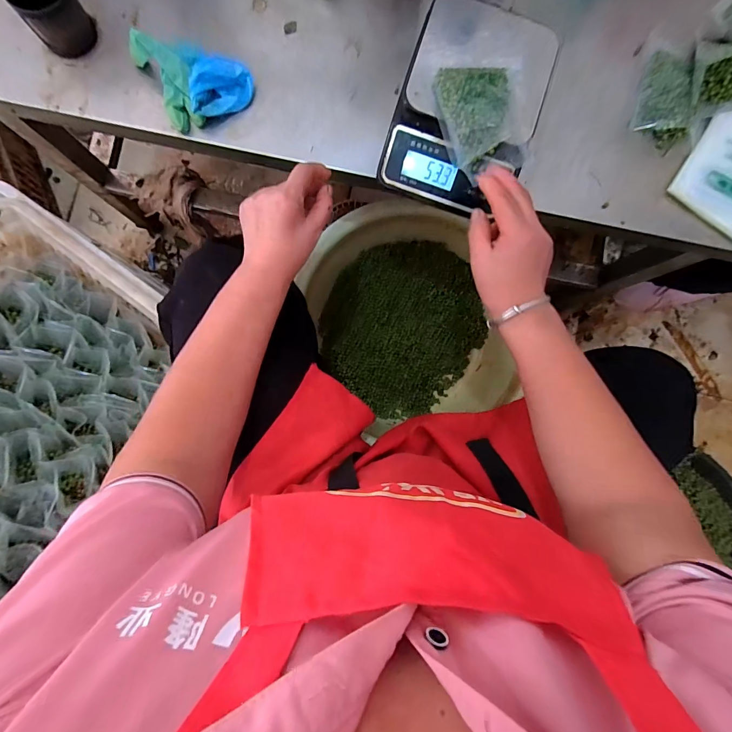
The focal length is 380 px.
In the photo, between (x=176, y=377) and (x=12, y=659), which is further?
(x=176, y=377)

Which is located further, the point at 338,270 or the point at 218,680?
the point at 338,270

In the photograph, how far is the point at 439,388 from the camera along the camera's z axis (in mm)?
682

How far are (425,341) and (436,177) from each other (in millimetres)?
288

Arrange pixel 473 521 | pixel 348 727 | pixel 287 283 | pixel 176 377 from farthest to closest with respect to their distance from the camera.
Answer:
1. pixel 287 283
2. pixel 176 377
3. pixel 473 521
4. pixel 348 727

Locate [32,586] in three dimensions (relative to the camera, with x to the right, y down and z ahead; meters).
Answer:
(-0.174, 0.115, 0.199)

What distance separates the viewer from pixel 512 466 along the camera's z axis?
1.573ft

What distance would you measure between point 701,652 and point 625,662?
0.196 feet

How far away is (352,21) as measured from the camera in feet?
1.516

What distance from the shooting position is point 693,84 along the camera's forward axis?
448 millimetres

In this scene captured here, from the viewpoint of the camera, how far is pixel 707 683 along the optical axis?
6.48 inches

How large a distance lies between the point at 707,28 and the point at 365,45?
431mm

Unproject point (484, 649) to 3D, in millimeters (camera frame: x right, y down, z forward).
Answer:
(55, 131, 177)

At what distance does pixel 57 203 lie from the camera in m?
0.876

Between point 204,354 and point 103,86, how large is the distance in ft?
1.226

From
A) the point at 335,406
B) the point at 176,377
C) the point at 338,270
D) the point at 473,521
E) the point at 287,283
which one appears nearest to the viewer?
the point at 473,521

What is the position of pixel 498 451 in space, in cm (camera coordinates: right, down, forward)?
(17.3, 11.2, 50.1)

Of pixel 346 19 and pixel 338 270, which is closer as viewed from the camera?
pixel 346 19

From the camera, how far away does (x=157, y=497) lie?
260 mm

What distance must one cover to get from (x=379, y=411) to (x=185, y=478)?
0.407 metres

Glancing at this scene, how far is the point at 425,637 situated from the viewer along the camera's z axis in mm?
183

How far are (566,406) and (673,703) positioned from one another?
0.218 m

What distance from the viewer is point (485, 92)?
0.384 meters
